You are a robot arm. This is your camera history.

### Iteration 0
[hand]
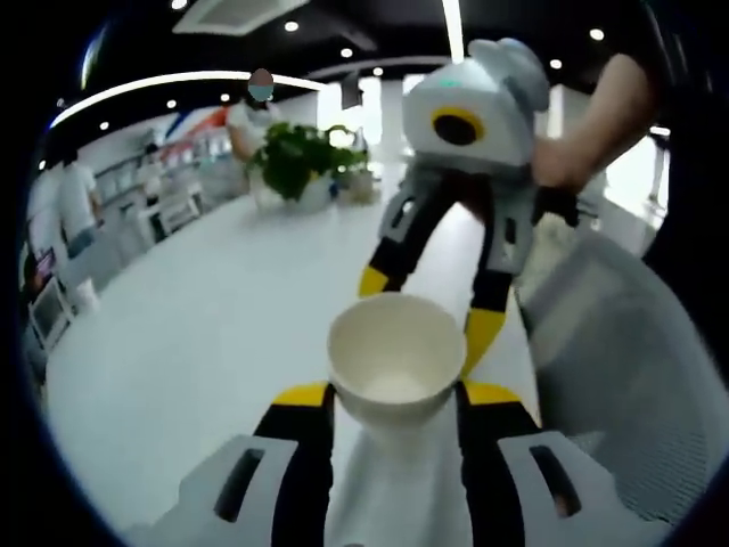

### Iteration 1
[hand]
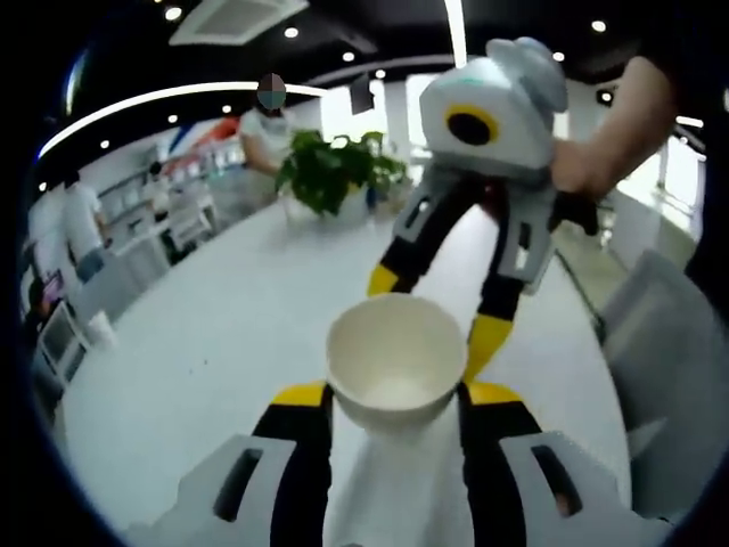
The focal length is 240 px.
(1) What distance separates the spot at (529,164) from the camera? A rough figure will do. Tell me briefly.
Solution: The spot at (529,164) sits 10 cm from the camera.
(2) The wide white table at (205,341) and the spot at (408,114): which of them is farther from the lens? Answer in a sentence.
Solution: From the camera's viewpoint, the farther of the wide white table at (205,341) and the spot at (408,114) is the spot at (408,114).
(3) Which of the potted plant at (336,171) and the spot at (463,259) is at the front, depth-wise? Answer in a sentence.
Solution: Of the potted plant at (336,171) and the spot at (463,259), the shallower in depth is the spot at (463,259).
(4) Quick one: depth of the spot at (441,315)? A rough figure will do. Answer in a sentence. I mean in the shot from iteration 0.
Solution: Seen from the camera, the spot at (441,315) lies at a depth of 14 cm.
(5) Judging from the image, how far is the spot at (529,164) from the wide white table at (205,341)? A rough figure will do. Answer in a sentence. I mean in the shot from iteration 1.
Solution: From the spot at (529,164) to the wide white table at (205,341) it is 49 cm.
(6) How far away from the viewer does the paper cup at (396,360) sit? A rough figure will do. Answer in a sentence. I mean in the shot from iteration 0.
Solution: From the lens, the paper cup at (396,360) is about 15 cm away.
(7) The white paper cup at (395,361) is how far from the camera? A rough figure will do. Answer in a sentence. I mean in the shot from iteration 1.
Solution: The camera's distance to the white paper cup at (395,361) comes out to 15 cm.
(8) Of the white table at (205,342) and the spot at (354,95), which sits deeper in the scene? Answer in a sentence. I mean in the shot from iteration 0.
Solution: When the white table at (205,342) and the spot at (354,95) are compared by camera distance, the farther is the spot at (354,95).
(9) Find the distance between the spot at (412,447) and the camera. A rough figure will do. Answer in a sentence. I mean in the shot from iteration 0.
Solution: Measured from the camera, the spot at (412,447) is 18 cm away.
